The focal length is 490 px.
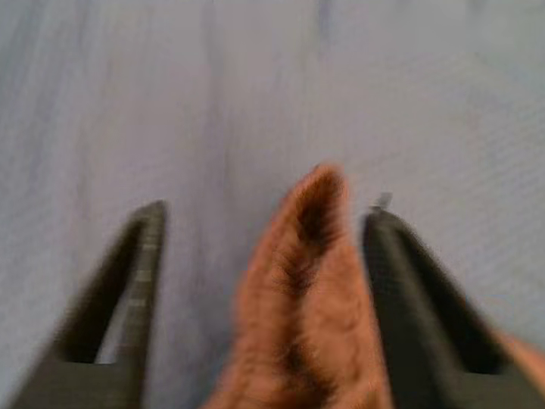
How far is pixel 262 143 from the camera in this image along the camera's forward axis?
0.281 m

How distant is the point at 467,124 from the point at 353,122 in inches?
3.23

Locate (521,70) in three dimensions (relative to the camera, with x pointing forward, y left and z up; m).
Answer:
(0.370, -0.174, 0.093)

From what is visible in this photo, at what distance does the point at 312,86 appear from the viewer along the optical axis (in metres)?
0.306

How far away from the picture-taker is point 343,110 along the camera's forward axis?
0.307m

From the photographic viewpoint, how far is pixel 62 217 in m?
0.229

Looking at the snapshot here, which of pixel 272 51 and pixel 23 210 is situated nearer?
pixel 23 210

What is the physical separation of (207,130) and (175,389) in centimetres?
13.7

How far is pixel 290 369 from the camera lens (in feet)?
0.705

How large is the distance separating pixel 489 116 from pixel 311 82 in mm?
126

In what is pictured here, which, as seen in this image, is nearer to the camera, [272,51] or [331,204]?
[331,204]

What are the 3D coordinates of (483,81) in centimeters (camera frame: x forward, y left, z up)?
(35.3, -14.1, 8.3)

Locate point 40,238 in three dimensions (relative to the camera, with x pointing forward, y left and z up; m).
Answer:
(0.223, 0.110, -0.016)

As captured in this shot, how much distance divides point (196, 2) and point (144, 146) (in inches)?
4.01

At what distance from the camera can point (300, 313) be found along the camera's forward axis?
8.81 inches

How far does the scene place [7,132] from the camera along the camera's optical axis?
9.27 inches

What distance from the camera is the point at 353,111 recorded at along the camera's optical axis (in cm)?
30.9

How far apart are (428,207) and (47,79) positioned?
226 millimetres

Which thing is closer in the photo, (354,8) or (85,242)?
(85,242)

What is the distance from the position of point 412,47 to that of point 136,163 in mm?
203

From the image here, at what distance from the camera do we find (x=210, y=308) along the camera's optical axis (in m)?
0.240
